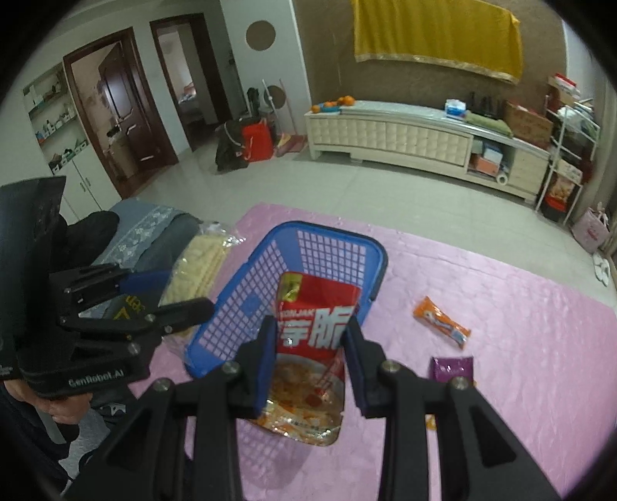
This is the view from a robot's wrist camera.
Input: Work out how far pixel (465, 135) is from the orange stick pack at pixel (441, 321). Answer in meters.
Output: 1.316 metres
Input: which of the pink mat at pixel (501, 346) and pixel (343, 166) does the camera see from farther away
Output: pixel (343, 166)
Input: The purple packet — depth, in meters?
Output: 0.281 metres
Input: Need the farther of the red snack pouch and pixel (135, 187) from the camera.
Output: pixel (135, 187)
